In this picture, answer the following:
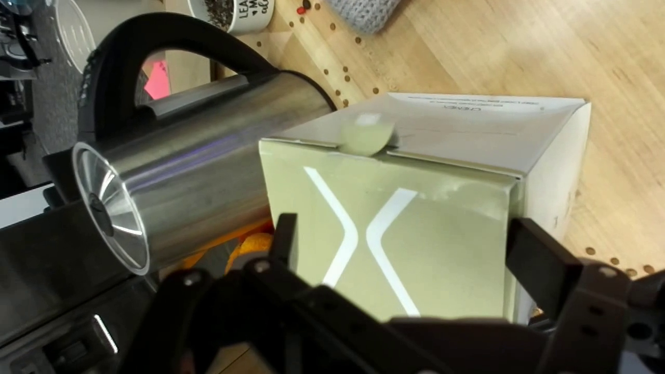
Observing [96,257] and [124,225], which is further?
[96,257]

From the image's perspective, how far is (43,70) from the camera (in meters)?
3.885

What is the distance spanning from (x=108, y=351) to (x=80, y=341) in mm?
133

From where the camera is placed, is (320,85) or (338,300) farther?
(320,85)

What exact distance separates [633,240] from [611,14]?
0.512ft

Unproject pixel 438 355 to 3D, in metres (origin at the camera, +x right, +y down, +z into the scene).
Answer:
(0.023, 0.037, 0.083)

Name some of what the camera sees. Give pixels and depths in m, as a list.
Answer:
- steel kettle [207,160]: 0.317 m
- pale green lid [441,228]: 0.175 m

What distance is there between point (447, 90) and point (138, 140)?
9.87 inches

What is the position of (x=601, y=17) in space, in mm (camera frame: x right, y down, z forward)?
(167, -106, 238)

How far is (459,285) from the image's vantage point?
0.180 m

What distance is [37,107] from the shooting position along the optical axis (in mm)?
4460

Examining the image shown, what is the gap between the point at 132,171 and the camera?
10.89 inches

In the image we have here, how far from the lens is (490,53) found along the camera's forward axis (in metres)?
0.286

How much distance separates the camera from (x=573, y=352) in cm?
7.6

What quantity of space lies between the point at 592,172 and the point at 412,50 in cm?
16.7

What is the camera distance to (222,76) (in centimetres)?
50.0

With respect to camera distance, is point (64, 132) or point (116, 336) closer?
point (116, 336)

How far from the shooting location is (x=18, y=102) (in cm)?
457.2
